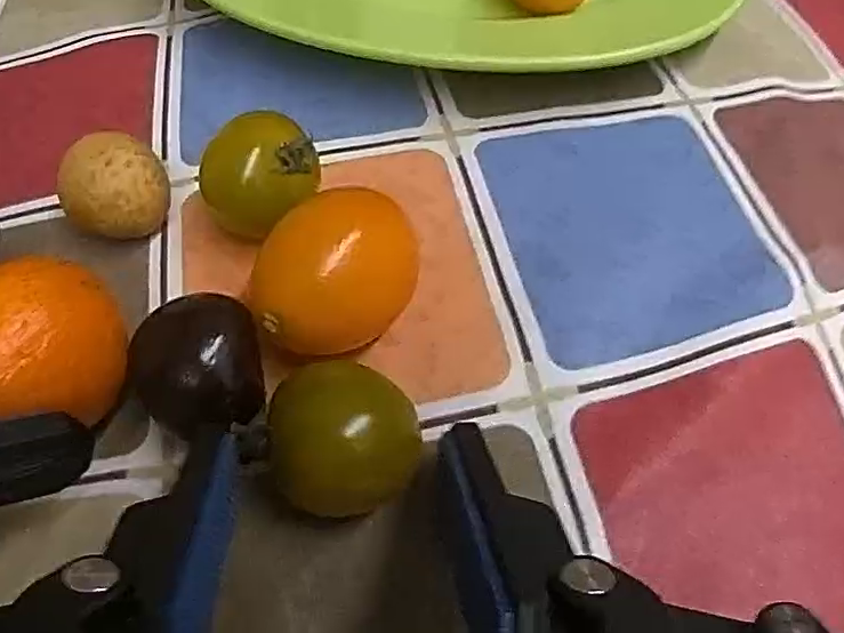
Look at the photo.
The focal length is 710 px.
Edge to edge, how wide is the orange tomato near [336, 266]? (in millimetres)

35 mm

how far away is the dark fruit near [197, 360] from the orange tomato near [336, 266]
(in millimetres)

30 mm

